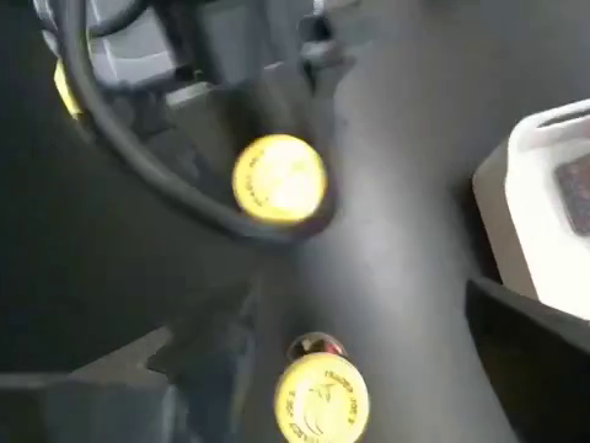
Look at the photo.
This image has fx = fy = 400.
Query: Depth to the spot at <318, 52>, please. In millimeters, please.
Result: About 244 mm.
Query: quick q: the spot at <315, 340> under 140 mm from the cam?
Result: no
Query: camera to the spot at <559, 275> distance pls
In millimeters, please.
Result: I'd say 320 mm.
Query: Does the spot at <51, 142> fall at a range of less than 260 mm from the camera?
Result: no
Query: How far back from the lens is the spot at <20, 31>? In millimeters, please.
Result: About 381 mm from the camera.
